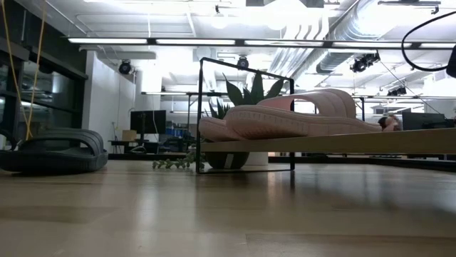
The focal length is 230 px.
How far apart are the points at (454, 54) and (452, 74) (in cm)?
2.6
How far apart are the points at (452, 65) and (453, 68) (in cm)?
0.4
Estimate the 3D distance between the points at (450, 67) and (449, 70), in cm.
0.4
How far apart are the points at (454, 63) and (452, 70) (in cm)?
0.9
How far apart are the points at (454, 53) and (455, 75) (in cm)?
2.8
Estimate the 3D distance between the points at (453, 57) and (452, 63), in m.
0.007
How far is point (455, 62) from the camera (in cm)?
29.8
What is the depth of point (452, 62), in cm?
30.2
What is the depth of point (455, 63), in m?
0.298
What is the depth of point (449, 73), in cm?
31.1
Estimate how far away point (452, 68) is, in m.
0.304
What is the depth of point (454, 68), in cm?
30.1
